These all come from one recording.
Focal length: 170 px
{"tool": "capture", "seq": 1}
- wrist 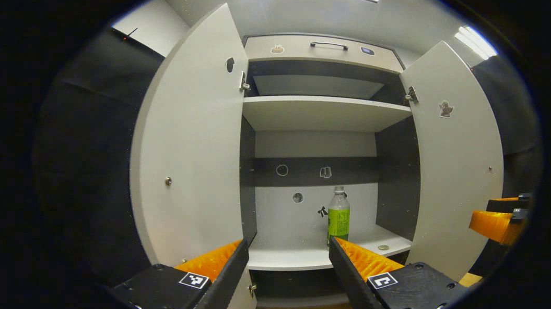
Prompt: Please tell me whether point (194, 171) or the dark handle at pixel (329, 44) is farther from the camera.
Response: the dark handle at pixel (329, 44)

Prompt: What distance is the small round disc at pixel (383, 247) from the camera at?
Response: 325 mm

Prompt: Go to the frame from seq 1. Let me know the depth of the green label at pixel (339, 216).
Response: 363 mm

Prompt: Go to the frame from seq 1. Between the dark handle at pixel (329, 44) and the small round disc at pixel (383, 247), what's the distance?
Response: 658 mm

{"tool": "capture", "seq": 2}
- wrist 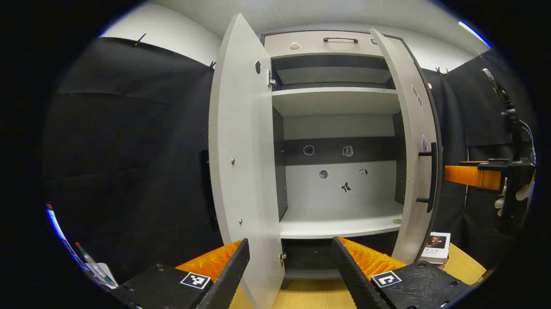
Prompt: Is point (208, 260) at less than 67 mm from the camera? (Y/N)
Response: N

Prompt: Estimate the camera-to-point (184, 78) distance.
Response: 723 mm

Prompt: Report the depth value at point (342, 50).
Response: 365 mm

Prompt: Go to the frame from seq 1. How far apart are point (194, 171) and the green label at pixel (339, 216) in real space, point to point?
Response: 343 mm

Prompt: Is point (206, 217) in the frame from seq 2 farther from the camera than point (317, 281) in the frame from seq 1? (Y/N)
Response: Y

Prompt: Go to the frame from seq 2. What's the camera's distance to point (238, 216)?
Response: 213 mm

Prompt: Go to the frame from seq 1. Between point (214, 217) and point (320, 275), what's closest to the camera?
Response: point (214, 217)

